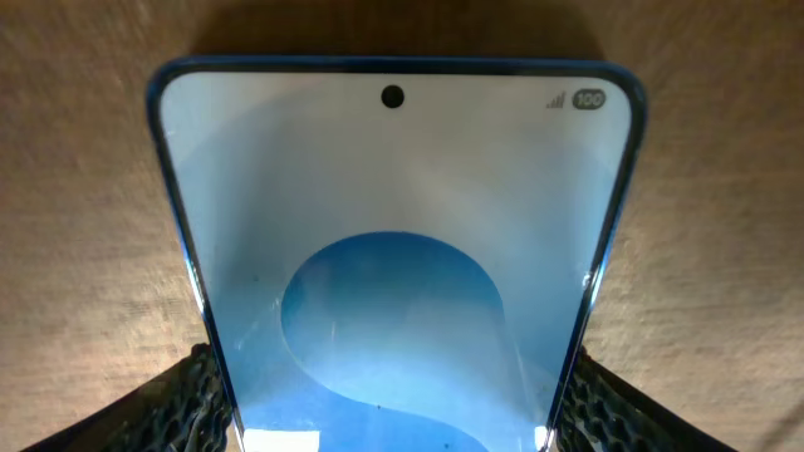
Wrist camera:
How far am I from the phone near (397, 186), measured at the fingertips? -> 49 millimetres
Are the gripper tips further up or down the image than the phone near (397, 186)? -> down
